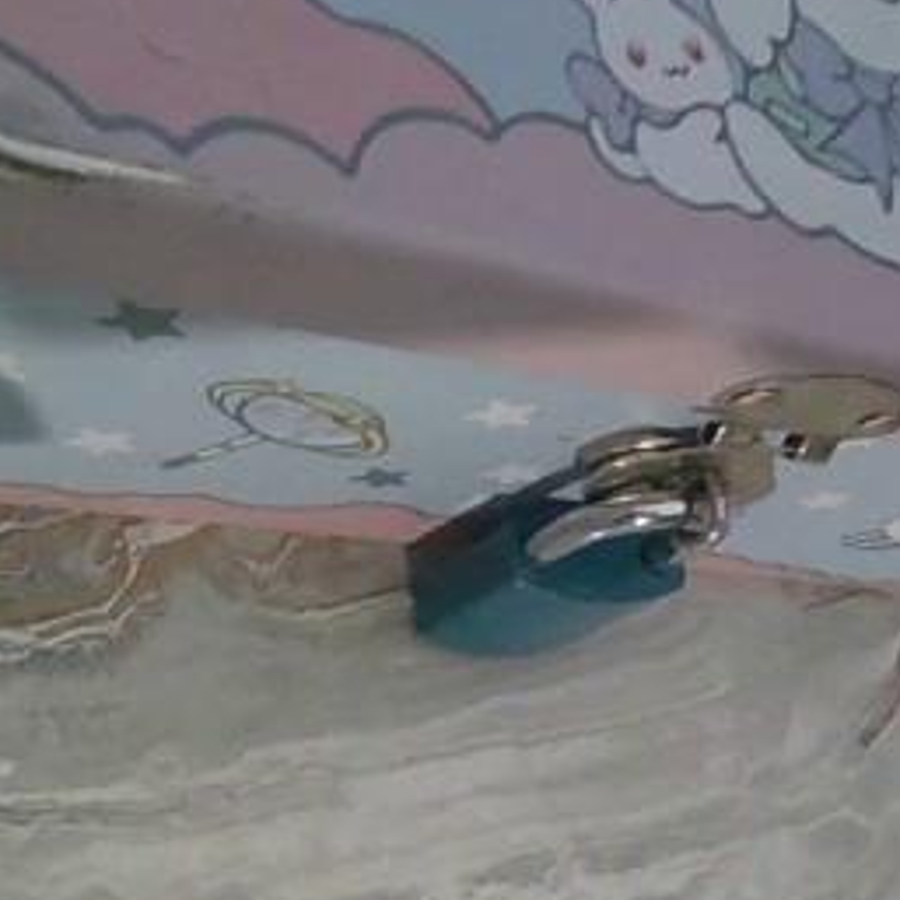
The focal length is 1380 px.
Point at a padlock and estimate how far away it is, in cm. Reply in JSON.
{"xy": [495, 597], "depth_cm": 15.8}
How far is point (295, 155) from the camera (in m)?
0.092
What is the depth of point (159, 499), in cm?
15.0
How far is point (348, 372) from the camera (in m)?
0.117
